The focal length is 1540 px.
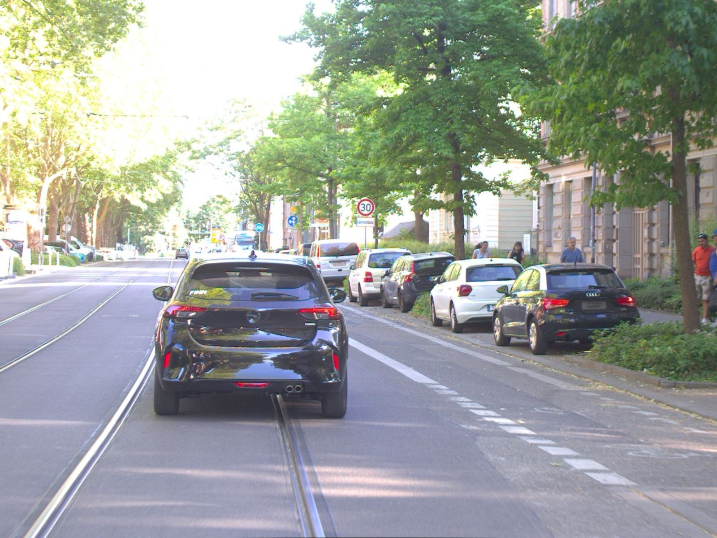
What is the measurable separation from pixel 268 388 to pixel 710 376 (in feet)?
25.3

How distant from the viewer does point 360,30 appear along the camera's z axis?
3681 centimetres

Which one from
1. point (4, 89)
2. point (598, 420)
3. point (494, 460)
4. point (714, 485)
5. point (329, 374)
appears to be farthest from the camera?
point (4, 89)

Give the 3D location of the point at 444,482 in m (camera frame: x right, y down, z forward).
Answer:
(0.57, 1.40, 10.18)

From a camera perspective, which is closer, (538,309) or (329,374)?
(329,374)

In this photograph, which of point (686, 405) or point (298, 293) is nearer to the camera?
point (298, 293)

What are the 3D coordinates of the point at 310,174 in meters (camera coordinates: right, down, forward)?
(-2.06, -4.03, 65.51)

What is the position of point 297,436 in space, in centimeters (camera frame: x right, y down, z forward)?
(-50, 135, 1244)

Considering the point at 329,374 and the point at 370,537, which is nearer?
the point at 370,537

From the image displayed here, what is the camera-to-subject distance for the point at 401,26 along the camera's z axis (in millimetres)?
35533

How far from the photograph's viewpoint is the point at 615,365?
20.8m

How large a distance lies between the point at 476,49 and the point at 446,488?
24630 mm

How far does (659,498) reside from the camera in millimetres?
9704

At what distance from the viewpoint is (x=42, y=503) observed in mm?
9158

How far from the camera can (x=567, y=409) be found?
51.1 ft

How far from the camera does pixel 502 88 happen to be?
107 feet

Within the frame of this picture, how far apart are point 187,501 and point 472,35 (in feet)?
88.0

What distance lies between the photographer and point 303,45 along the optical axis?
3693cm

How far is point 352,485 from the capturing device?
9.78 m

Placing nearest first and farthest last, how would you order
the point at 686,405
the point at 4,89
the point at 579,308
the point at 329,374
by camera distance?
the point at 329,374
the point at 686,405
the point at 579,308
the point at 4,89

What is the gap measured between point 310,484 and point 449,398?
19.9ft

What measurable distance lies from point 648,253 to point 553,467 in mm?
31741

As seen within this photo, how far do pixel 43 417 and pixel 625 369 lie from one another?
9.36m
